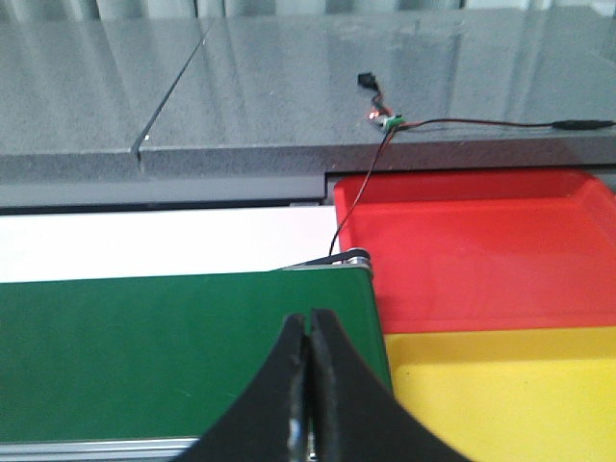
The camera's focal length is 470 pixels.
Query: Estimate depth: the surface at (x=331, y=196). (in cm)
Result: about 61.9 cm
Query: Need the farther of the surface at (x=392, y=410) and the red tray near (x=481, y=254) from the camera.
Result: the red tray near (x=481, y=254)
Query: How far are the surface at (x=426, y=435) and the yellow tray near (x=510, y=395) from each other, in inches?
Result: about 14.8 in
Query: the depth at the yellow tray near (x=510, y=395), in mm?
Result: about 389 mm
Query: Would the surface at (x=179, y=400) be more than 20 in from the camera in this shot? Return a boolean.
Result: false
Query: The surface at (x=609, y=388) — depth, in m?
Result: about 0.390 m
